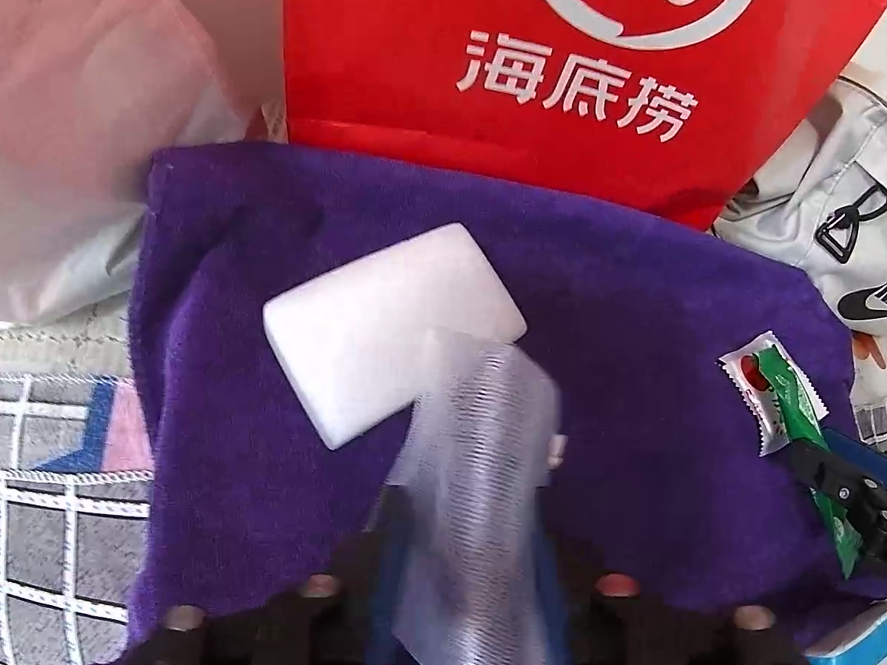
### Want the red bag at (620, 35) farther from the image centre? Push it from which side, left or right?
Left.

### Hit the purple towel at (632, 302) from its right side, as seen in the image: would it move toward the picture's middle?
Yes.

